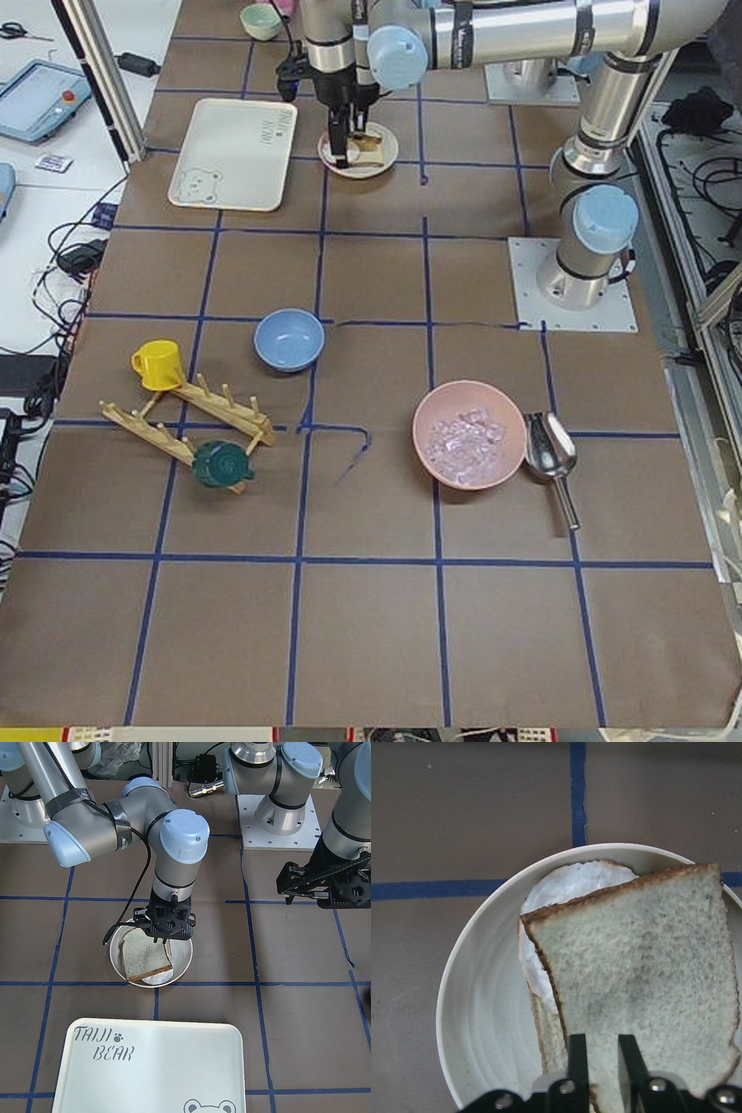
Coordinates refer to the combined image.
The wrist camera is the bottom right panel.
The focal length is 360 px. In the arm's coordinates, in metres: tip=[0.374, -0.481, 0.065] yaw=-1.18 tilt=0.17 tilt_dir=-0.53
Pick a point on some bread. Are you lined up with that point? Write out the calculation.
Bread: pixel (644, 973)
Spot straight below the gripper: (592, 1039)
Offset right in the picture ~ 0.027 m
Offset up in the picture ~ 0.033 m
Picture right, in the arm's axes = (cos(yaw), sin(yaw)) = (cos(-1.18), sin(-1.18)) = (0.381, -0.925)
Picture up, in the arm's axes = (-sin(yaw), cos(yaw)) = (0.925, 0.381)
Move = offset right * picture right + offset up * picture up = 0.027 * (0.381, -0.925) + 0.033 * (0.925, 0.381) = (0.041, -0.012) m
Target = tip + move = (0.374, -0.481) + (0.041, -0.012) = (0.415, -0.493) m
Distance to move = sqrt(0.041**2 + (-0.012)**2) = 0.043 m
Lined up (within 0.02 m)? 0.043 >= 0.02, so no
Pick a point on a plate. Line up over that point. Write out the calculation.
Plate: pixel (481, 1004)
Spot straight below the gripper: (592, 1039)
Offset right in the picture ~ -0.059 m
Offset up in the picture ~ 0.014 m
Picture right, in the arm's axes = (cos(yaw), sin(yaw)) = (cos(-1.18), sin(-1.18)) = (0.381, -0.925)
Picture up, in the arm's axes = (-sin(yaw), cos(yaw)) = (0.925, 0.381)
Move = offset right * picture right + offset up * picture up = -0.059 * (0.381, -0.925) + 0.014 * (0.925, 0.381) = (-0.010, 0.060) m
Target = tip + move = (0.374, -0.481) + (-0.010, 0.060) = (0.364, -0.421) m
Distance to move = sqrt((-0.010)**2 + 0.060**2) = 0.061 m
Lined up before the move (within 0.02 m)? 0.061 >= 0.02, so no
